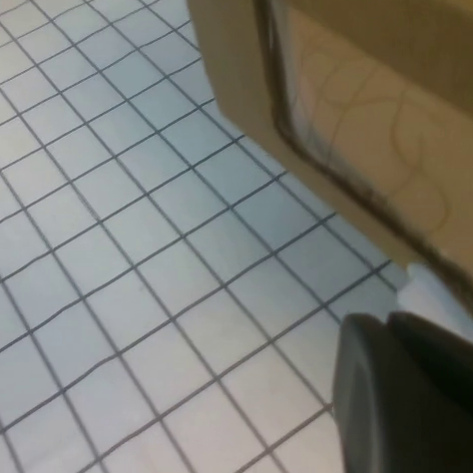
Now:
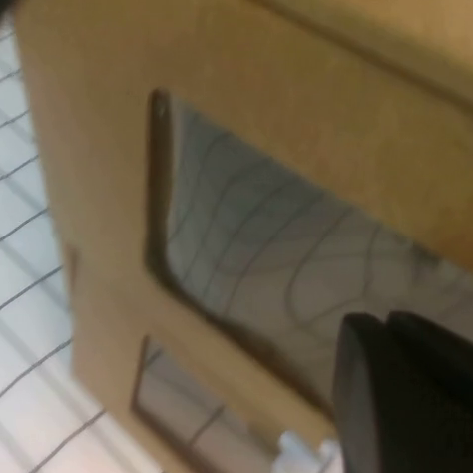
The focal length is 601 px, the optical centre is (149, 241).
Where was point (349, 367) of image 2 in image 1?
on the gripper
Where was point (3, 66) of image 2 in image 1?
out of view
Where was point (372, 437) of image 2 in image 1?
on the gripper
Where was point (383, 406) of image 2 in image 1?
on the gripper
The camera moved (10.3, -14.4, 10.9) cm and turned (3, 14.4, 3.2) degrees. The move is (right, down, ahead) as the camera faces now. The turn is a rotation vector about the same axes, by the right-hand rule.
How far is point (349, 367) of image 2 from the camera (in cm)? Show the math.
Match in image 1: it moves with the camera, so can't triangulate
Estimated depth: about 10.3 cm
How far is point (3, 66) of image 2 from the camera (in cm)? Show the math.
Match in image 1: out of view, so can't triangulate
Estimated depth: about 57.1 cm
